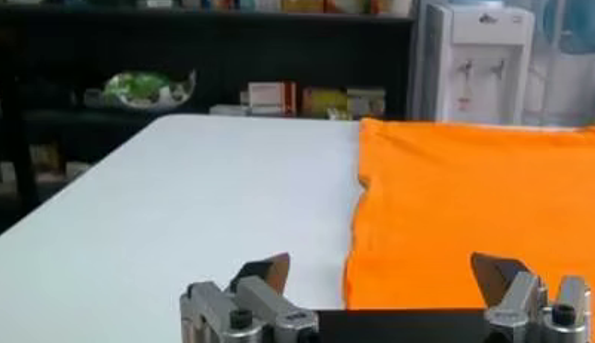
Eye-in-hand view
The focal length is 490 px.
Taking depth into account, pixel (184, 125) and pixel (319, 306) are 0.410 metres apart.
Pixel (425, 43) has a depth from the camera of 1.663 metres.
Between pixel (367, 159) and pixel (319, 306), the lens is nearest to pixel (319, 306).
The distance from the camera to pixel (184, 125) is 0.666 metres.
